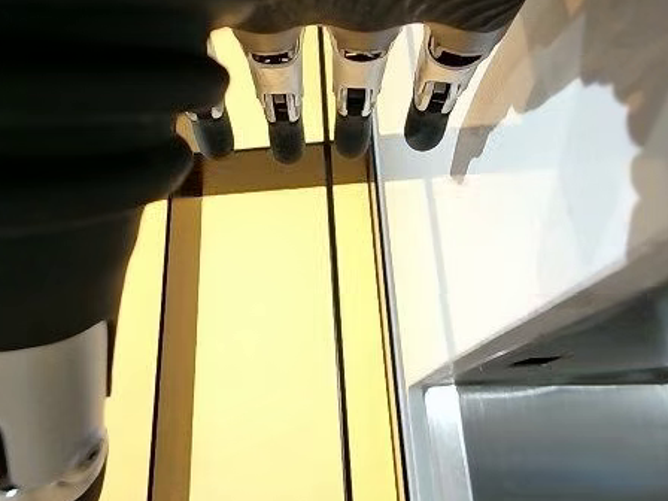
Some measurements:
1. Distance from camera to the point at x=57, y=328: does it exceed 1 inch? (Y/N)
Y
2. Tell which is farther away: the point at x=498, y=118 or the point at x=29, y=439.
the point at x=498, y=118
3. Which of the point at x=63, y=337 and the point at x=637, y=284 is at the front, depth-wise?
the point at x=63, y=337
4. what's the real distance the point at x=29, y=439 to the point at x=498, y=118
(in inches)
approx. 6.5 inches
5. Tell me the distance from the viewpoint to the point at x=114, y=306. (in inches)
approx. 2.6 inches
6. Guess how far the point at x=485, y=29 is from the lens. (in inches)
approx. 4.0 inches
